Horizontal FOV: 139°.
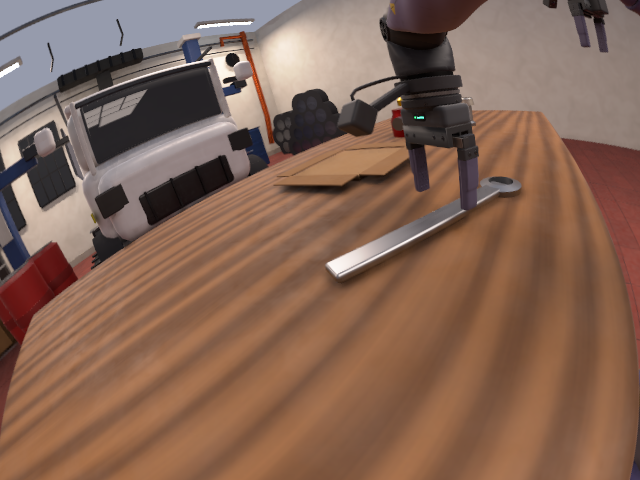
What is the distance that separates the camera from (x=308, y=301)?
21.3 centimetres

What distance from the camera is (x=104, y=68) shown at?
3.448 m

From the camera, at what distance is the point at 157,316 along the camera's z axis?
0.802ft

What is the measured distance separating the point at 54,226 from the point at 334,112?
6.610m

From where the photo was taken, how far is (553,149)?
38.0 cm

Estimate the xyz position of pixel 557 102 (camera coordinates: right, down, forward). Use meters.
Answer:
(4.197, -2.430, 2.862)

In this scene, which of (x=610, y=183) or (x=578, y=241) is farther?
(x=610, y=183)

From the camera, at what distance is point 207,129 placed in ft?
7.789

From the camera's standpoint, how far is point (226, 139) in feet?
8.138

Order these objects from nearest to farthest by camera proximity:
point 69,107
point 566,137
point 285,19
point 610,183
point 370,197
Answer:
point 370,197, point 69,107, point 610,183, point 566,137, point 285,19

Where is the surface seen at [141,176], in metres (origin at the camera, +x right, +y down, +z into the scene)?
(-1.579, -0.562, 1.926)

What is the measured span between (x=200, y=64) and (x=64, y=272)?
9.249 feet

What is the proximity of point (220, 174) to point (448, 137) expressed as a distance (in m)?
2.617

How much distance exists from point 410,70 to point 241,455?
0.312 meters

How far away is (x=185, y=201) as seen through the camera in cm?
227.7

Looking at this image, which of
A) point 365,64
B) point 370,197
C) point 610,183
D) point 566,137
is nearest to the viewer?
point 370,197

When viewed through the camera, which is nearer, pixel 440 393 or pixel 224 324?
pixel 440 393

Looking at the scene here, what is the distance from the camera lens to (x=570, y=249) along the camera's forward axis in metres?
0.161

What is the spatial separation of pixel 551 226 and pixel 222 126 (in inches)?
111.98

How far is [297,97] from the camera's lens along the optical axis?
5260 mm

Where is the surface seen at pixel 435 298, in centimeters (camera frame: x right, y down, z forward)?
(8.4, 4.2, 17.6)

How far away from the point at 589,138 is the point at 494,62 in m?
2.254

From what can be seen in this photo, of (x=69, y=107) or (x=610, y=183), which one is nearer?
(x=69, y=107)
